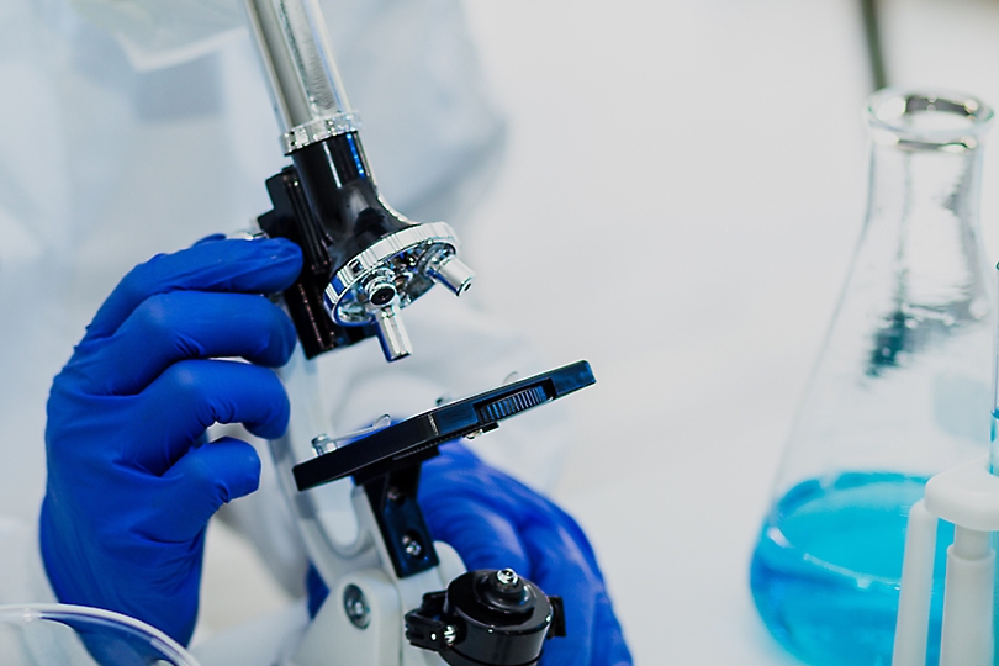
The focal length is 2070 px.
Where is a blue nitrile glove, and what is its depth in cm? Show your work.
Position in the image: (162, 424)
Edge pixels: (95, 606), (232, 239)
Apparent span = sqrt((232 - 95)^2 + (606 - 239)^2) = 392 px
Physical span ≈ 10.3 cm
Depth = focal length * physical span / apparent span = 2070 * 10.3 / 392 = 54.4 cm
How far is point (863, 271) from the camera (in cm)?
59.7
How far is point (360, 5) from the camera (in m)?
0.742
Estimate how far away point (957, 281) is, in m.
0.589
